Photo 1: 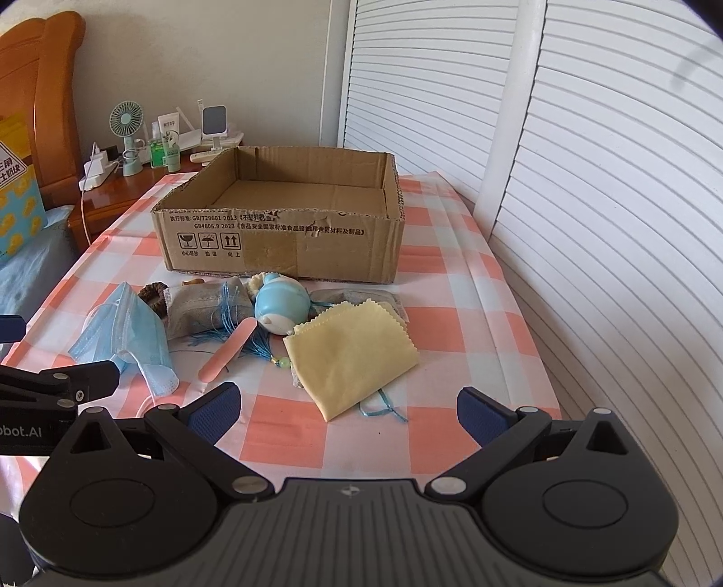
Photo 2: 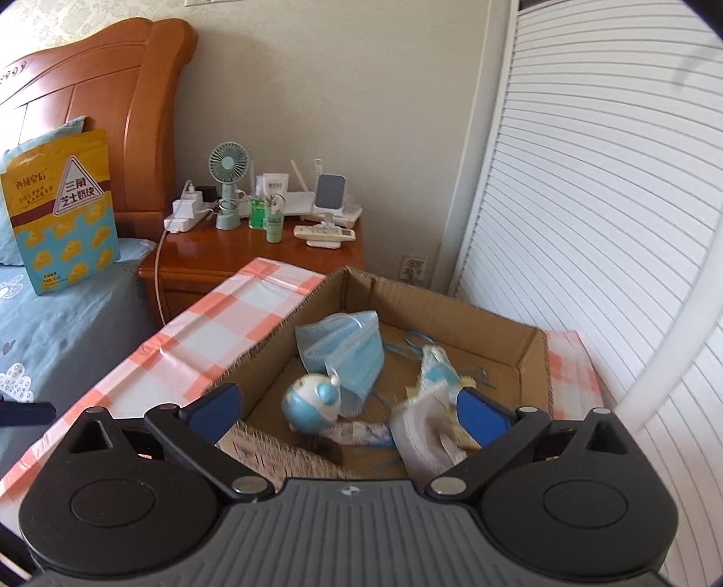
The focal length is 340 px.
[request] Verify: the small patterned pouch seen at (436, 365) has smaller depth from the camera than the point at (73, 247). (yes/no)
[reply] yes
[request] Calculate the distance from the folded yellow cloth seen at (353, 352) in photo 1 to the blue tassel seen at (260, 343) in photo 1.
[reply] 7.7cm
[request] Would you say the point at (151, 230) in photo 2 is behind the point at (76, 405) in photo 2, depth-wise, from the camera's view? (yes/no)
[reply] yes
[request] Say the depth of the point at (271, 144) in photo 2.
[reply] 82.9cm
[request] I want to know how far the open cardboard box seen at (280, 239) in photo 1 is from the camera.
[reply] 30.1cm
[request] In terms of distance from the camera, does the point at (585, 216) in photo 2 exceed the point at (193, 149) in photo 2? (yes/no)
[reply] no
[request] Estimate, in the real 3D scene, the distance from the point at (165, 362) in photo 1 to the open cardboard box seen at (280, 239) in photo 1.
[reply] 15.0cm
